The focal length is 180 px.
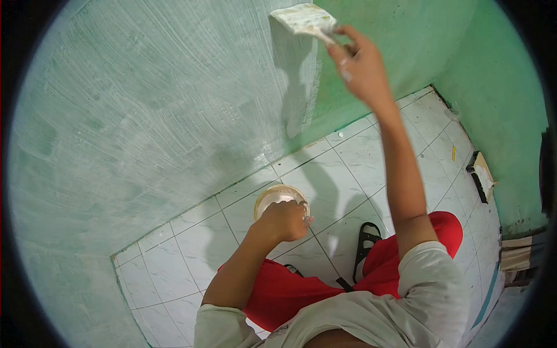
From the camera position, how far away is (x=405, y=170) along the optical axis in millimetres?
232

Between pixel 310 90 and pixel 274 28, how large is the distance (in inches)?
9.85

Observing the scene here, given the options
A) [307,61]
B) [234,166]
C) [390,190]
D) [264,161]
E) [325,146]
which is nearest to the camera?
[390,190]

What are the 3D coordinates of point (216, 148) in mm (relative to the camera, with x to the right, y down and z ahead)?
(-196, -75, 506)

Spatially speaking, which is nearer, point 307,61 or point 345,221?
point 307,61

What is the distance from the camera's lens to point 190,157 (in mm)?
464

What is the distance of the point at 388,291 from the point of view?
29.7 centimetres

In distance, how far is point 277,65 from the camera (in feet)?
1.153

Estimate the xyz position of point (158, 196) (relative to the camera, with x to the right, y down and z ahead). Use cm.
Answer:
(-44.2, 8.3, 52.1)

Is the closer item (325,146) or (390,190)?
(390,190)

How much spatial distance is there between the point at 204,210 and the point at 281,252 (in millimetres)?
395

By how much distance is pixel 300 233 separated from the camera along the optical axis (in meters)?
0.320

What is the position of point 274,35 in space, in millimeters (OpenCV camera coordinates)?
(-14, -269, 271)

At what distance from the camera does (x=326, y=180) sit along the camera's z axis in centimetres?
78.0

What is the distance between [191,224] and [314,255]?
1.886ft

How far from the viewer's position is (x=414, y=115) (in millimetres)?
885

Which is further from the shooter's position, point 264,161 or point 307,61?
point 264,161

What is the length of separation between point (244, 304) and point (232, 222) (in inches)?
19.09

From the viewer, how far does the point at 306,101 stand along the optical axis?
52.7cm

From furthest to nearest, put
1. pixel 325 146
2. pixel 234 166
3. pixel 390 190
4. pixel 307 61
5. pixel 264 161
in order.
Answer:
pixel 325 146 → pixel 264 161 → pixel 234 166 → pixel 307 61 → pixel 390 190

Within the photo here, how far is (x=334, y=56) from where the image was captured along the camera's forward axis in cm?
19.9

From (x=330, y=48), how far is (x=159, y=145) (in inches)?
16.20

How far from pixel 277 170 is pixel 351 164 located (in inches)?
13.77
